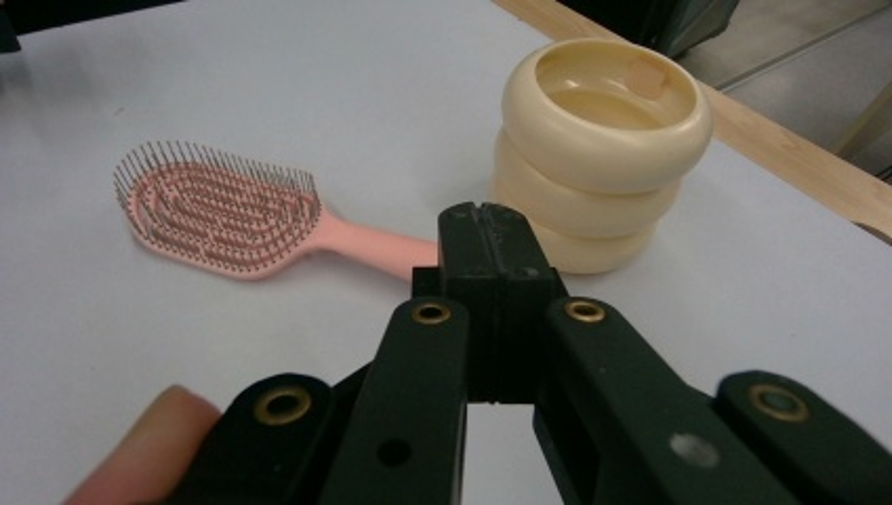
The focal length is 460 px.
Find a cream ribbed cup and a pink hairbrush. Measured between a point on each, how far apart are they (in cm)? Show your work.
Cream ribbed cup: at (598, 148), depth ≈ 19.5 cm
Pink hairbrush: at (226, 215), depth ≈ 27.0 cm
Gap in the image plane ≈ 19.6 cm
Depth gap = 27.0 - 19.5 = 7.5 cm
Total distance = sqrt(gap in the image plane^2 + depth gap^2) = sqrt(19.6^2 + 7.5^2) = 21.0 cm
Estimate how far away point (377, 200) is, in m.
0.30
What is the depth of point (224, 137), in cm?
33.0
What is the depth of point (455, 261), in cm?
8.7
